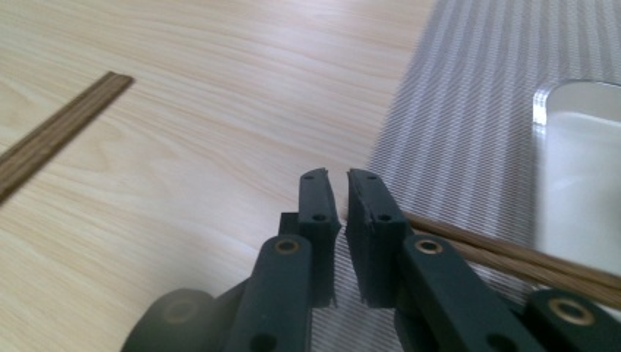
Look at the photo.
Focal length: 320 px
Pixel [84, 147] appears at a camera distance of 17.9 cm.
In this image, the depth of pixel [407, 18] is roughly 24.6 cm.
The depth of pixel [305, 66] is 21.5 cm.
